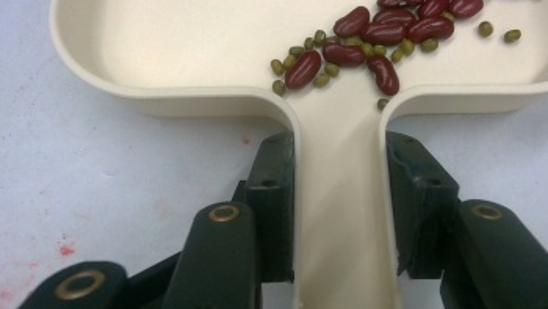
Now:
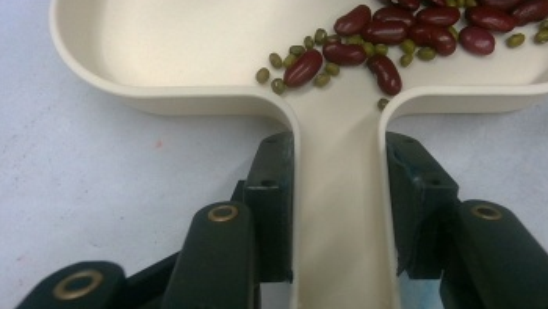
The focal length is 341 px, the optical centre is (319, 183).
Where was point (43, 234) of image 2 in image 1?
[60, 169]
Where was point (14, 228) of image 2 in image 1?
[34, 167]
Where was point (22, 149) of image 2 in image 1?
[30, 98]
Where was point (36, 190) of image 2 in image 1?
[49, 132]
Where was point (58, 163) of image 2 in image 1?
[65, 107]
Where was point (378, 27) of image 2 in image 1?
moved
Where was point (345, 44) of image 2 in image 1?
moved
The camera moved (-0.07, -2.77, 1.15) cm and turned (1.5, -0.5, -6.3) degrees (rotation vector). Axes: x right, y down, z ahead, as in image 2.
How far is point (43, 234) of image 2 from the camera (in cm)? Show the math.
Match in image 1: (60, 169)
Lens distortion: small
Without the rotation = (60, 169) rotated by (-1.5, 0.5, 6.3) degrees = (68, 150)
Disparity in y = 150 - 234 = -84 px
Pixels from centre = 150 - 183 = -33 px
Depth = (focal length · move down - pixels from centre · move ahead) / disparity = (341 · (-2.77) - (-33) · 1.15) / (-84) = (-944.57 - (-37.95)) / (-84) = -906.62 / (-84) = 10.8 cm
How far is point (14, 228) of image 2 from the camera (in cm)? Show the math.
Match in image 1: (34, 167)
Lens distortion: small
Without the rotation = (34, 167) rotated by (-1.5, 0.5, 6.3) degrees = (43, 145)
Disparity in y = 145 - 228 = -83 px
Pixels from centre = 145 - 183 = -38 px
Depth = (focal length · move down - pixels from centre · move ahead) / disparity = (341 · (-2.77) - (-38) · 1.15) / (-83) = (-944.57 - (-43.7)) / (-83) = -900.87 / (-83) = 10.9 cm
